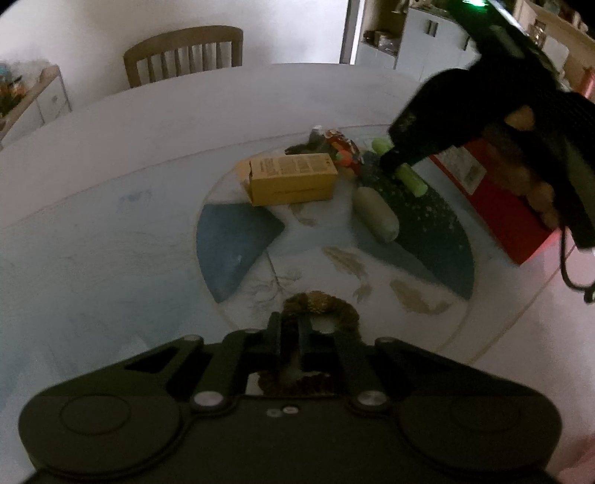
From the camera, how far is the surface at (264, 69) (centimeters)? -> 44.3
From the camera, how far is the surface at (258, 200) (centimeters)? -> 22.2
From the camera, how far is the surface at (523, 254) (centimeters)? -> 20.3
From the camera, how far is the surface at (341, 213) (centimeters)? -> 23.1
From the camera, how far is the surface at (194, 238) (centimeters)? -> 20.5
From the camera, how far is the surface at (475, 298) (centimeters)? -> 19.1
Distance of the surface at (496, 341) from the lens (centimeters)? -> 16.9
